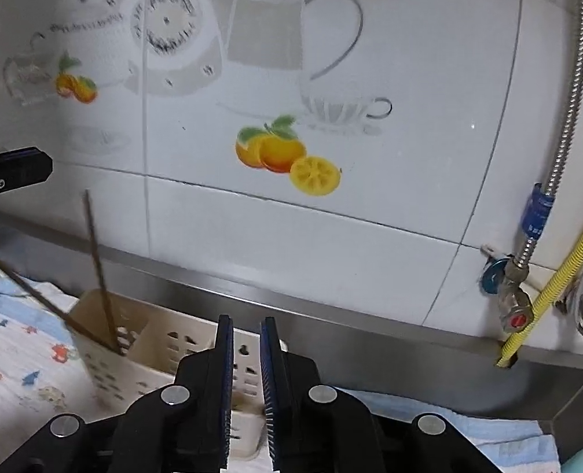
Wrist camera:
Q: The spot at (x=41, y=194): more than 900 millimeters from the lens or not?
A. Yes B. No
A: B.
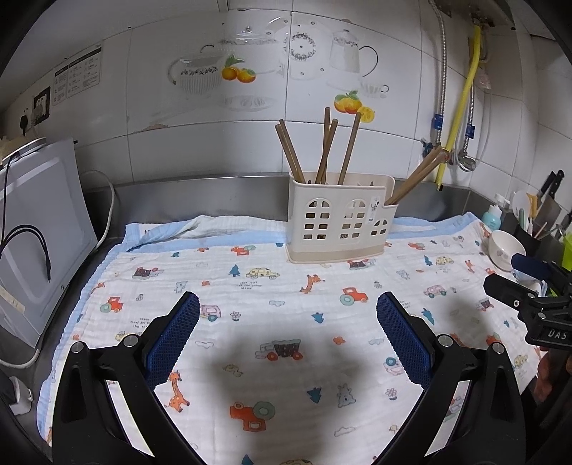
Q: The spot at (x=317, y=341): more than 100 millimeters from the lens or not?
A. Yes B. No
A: A.
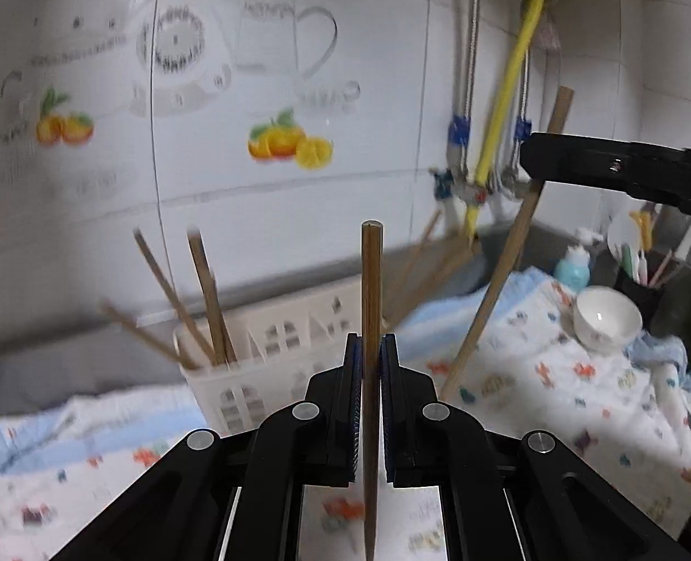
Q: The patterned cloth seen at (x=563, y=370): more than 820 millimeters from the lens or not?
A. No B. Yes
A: A.
